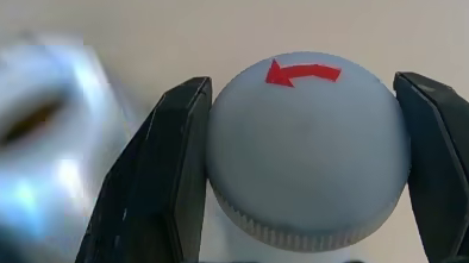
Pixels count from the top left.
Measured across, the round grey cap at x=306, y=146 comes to forty-eight millimetres.
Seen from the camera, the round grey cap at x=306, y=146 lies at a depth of one hundred six millimetres.
